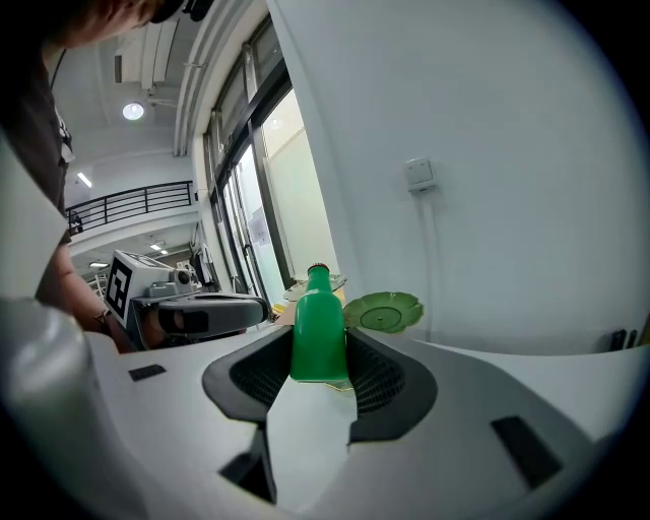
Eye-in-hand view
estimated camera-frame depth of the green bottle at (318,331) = 9.3 centimetres
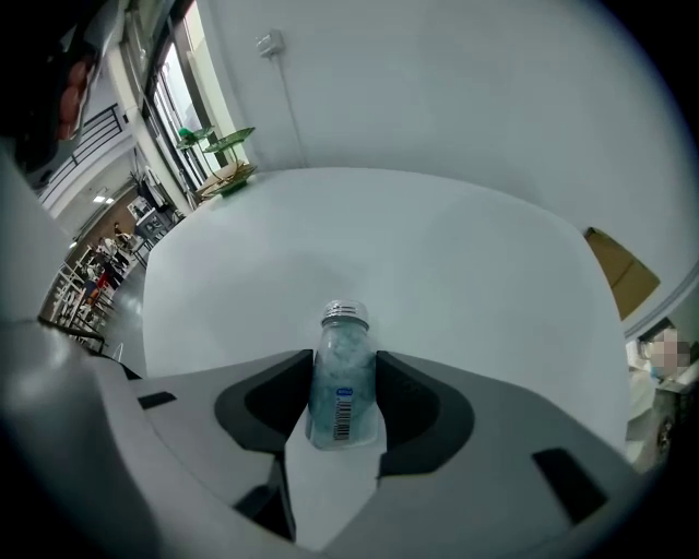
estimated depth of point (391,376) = 7.6 centimetres
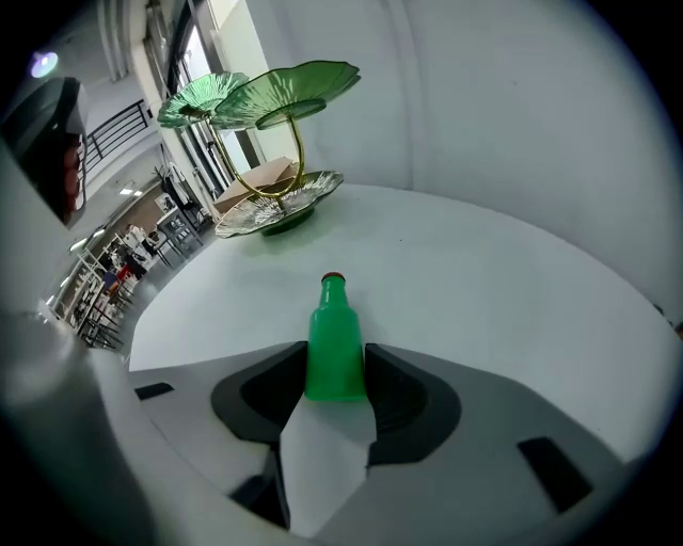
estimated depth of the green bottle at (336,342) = 9.2 centimetres
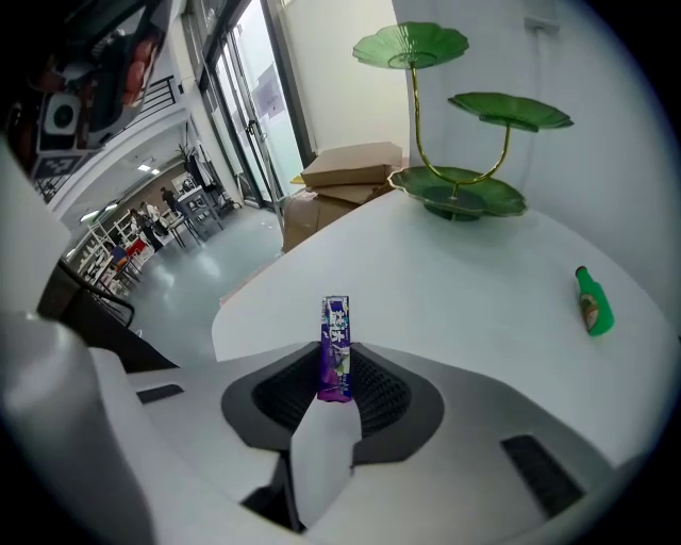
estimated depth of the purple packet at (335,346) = 10.3 centimetres
